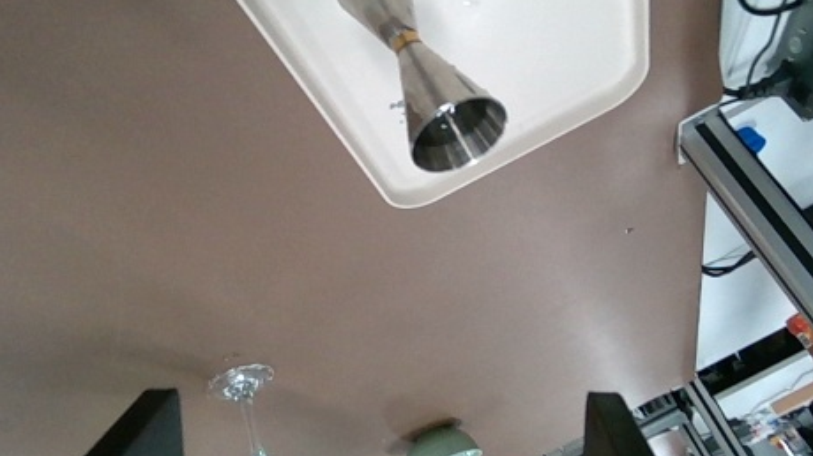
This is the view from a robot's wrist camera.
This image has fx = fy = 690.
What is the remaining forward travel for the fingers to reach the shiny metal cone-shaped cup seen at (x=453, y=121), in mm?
143 millimeters from the fingertips.
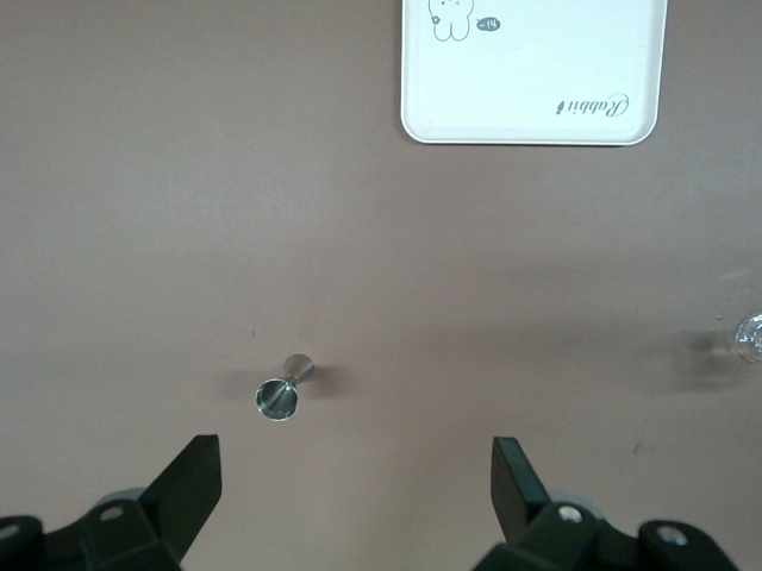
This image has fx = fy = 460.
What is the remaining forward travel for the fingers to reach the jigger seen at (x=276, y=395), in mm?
344 millimeters from the fingertips.
